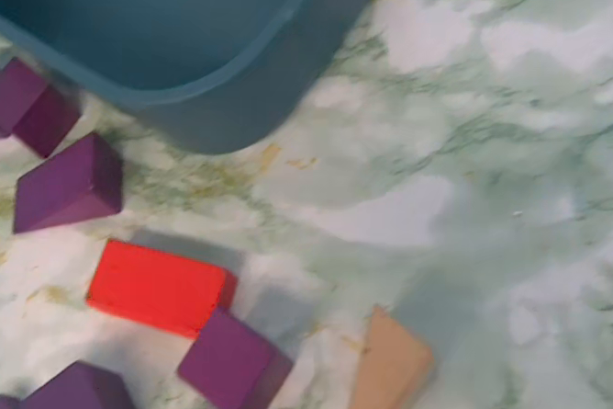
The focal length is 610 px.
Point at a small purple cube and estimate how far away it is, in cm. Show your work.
Location: (236, 367)
Edge pixels: (211, 403), (258, 332)
Size in pixels = √((258 - 211)² + (403 - 332)²) = 85 px
True size ≈ 3.0 cm
Depth = focal length × true size / size in pixels = 610 × 3.0 / 85 = 21.5 cm
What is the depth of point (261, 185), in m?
0.28
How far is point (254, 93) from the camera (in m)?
0.25
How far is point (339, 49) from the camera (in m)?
0.29
